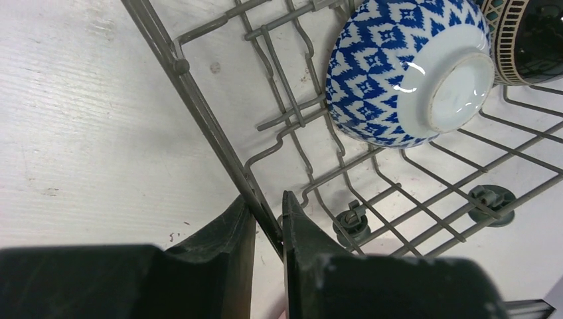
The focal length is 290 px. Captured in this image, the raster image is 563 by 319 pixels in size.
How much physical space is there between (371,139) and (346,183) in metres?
0.070

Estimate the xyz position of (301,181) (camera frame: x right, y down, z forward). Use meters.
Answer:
(0.017, 0.015, 0.237)

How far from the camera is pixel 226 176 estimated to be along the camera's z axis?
0.696 ft

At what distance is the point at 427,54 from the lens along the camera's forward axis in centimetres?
15.6

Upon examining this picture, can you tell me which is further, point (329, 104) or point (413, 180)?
point (413, 180)

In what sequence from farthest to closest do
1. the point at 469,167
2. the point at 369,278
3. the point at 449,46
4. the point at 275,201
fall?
the point at 469,167
the point at 275,201
the point at 449,46
the point at 369,278

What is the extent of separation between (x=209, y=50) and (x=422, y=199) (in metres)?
0.258

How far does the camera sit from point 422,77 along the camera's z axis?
0.159 metres

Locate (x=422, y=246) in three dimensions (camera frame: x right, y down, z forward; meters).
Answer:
(0.172, 0.100, 0.343)

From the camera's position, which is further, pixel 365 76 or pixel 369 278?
pixel 365 76

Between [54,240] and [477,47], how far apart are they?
289 mm

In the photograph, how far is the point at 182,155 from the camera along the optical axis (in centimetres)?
19.3

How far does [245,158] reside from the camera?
21.1 cm

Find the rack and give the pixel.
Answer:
[179,65]

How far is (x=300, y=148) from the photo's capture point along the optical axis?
0.726ft

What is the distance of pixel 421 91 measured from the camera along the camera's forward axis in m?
0.163

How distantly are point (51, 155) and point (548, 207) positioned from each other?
0.585 meters

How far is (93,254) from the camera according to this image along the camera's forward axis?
1.31 inches
